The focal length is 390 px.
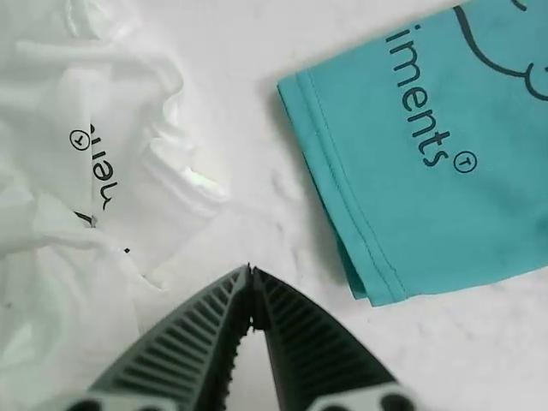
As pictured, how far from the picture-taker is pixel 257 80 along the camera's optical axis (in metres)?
0.216

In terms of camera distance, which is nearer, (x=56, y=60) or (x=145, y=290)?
(x=56, y=60)

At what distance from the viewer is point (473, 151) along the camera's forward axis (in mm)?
209

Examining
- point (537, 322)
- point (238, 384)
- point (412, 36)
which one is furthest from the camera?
point (238, 384)

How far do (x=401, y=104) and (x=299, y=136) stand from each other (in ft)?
0.187

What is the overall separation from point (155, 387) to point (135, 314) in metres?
0.189

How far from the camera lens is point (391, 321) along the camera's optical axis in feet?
0.795

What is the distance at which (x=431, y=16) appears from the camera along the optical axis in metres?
0.197

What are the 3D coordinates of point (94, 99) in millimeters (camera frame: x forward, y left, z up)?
(227, 105, 61)

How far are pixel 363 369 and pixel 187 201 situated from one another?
161 millimetres

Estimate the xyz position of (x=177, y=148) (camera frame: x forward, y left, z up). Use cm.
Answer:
(21.1, 5.3, 3.1)

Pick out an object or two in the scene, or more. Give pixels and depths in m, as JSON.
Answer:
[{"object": "crumpled white shirt", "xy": [78, 171], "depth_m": 0.239}]

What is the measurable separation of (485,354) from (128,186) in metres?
0.239

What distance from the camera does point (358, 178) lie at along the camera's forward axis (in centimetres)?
21.6

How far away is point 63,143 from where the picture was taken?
0.756 ft

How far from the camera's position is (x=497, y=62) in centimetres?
19.9

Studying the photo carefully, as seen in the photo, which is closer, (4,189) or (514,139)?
(514,139)

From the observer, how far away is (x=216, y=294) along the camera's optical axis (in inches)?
4.50
